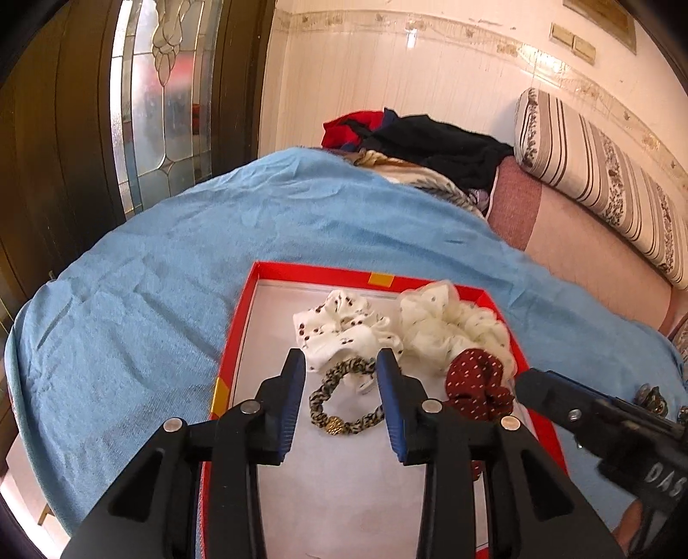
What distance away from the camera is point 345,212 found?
1.406ft

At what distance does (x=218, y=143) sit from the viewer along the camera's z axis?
758mm

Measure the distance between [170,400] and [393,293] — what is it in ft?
0.759

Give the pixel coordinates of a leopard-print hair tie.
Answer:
(344, 402)

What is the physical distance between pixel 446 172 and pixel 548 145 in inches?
10.52

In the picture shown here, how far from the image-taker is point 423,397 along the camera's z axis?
0.084 meters

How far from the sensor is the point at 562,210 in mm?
433

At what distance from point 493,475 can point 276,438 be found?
67mm

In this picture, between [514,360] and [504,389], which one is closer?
[504,389]

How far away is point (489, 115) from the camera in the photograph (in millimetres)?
590

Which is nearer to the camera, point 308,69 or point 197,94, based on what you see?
point 197,94

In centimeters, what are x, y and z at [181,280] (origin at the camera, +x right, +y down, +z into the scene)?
(-17.2, -0.8, 24.5)

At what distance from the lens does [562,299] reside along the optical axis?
0.365m

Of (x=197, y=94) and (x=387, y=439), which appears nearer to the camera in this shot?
(x=387, y=439)

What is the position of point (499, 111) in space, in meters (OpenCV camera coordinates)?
(0.483, -0.541, 0.568)

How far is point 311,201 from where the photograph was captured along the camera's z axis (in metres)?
0.435

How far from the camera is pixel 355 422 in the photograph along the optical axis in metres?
0.164

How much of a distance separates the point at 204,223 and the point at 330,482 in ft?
1.147
